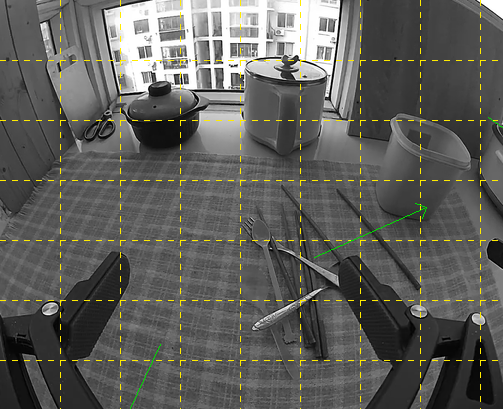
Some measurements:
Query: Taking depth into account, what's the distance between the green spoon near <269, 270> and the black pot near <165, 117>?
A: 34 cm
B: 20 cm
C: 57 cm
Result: A
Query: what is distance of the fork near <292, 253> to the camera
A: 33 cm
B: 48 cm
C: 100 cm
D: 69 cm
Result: A
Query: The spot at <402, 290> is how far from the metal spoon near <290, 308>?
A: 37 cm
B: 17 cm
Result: B
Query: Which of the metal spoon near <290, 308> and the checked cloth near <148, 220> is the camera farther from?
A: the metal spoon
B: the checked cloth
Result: B
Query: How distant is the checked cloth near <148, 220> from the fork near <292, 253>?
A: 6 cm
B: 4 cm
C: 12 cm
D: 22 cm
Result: D
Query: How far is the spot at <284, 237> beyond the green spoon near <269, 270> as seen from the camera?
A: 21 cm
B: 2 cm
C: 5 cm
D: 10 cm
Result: C
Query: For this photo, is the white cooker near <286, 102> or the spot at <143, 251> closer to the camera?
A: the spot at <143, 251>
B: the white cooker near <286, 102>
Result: A
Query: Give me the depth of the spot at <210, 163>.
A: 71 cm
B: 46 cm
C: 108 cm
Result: B
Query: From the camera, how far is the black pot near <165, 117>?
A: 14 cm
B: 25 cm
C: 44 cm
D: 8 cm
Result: C
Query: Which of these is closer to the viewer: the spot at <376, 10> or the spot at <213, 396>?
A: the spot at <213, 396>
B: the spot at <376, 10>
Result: A
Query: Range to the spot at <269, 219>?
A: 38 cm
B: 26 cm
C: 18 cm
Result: A
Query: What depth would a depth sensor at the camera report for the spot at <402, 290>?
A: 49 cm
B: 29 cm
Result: B
